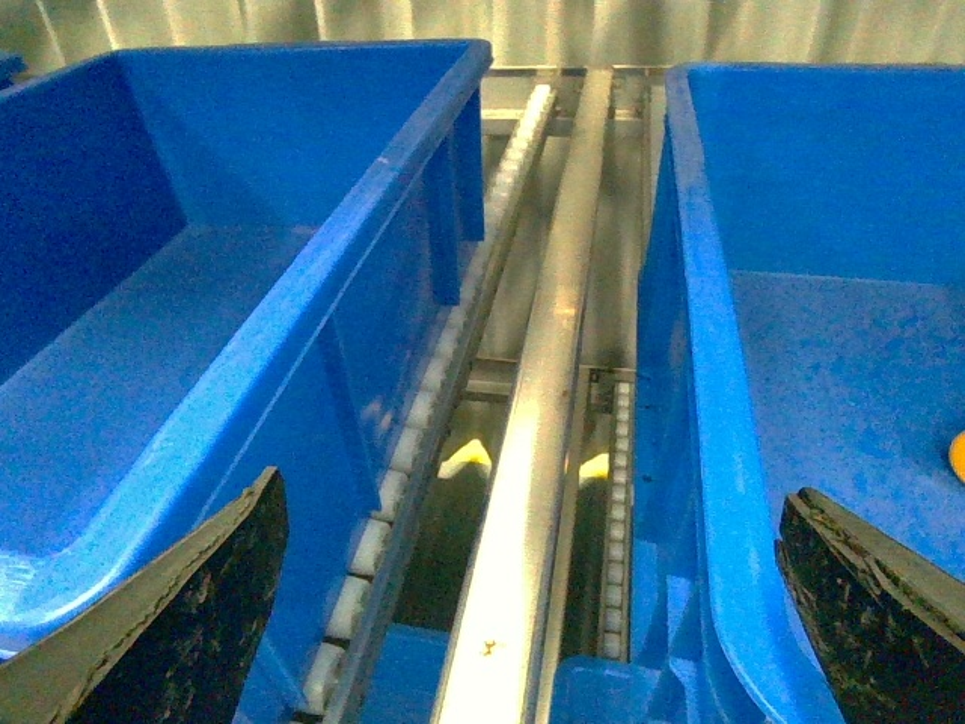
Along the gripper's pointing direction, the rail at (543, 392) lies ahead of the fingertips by 24.6 centimeters.
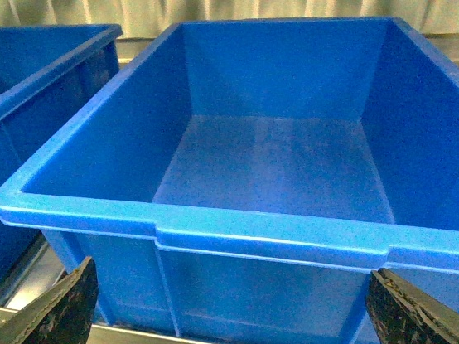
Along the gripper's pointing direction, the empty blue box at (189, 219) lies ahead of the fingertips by 6.9 centimeters.
